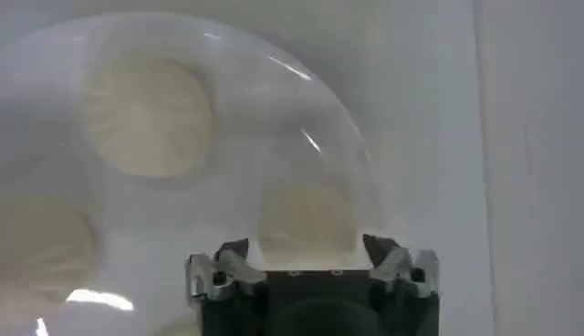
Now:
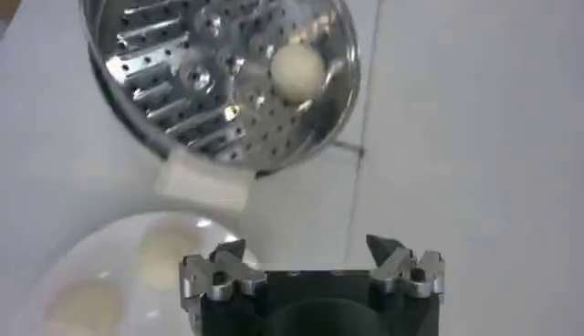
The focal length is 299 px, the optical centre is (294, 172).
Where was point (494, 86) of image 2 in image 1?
out of view
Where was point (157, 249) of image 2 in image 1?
[122, 105]
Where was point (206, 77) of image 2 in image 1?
out of view
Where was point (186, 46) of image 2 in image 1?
out of view
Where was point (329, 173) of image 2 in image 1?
out of view
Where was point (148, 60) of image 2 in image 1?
out of view
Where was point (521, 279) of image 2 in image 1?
out of view
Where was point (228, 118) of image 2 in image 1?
out of view
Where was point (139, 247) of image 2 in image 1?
[80, 106]
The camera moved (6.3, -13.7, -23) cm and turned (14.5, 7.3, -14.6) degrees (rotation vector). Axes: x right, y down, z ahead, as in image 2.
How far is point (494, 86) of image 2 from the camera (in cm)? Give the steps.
Match in image 1: out of view, so can't triangulate
Depth by eye ≈ 87.9 cm
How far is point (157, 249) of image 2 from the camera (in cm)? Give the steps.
Match in image 1: (122, 105)
Lens distortion: small
Corrected for the turn = (122, 105) rotated by (-14.5, -7.3, 14.6) degrees = (91, 131)
Parallax in y = 131 − 249 = -118 px
Pixels from centre = 131 − 172 = -41 px
Depth = (focal length × move down − pixels from centre × move ahead) / parallax = (299 × (-13.7) − (-41) × (-23)) / (-118) = (-4096.3 − 943) / (-118) = -5039.3 / (-118) = 42.7 cm
